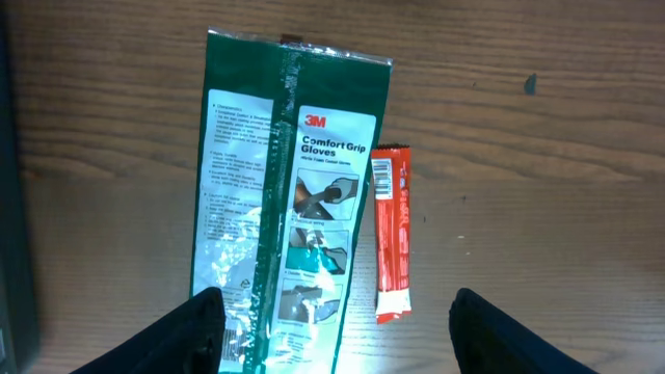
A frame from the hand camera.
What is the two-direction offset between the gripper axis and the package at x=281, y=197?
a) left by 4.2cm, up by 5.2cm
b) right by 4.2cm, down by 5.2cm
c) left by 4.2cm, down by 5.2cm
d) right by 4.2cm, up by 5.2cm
c
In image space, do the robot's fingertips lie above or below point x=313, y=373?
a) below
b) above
b
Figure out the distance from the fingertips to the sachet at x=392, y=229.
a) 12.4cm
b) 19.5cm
b
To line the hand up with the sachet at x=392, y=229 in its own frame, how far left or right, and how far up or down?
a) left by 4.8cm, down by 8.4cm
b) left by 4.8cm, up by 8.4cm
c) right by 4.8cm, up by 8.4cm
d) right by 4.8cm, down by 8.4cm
d
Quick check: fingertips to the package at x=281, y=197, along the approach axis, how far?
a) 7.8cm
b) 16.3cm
b
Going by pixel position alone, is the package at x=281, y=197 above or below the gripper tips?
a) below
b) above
b
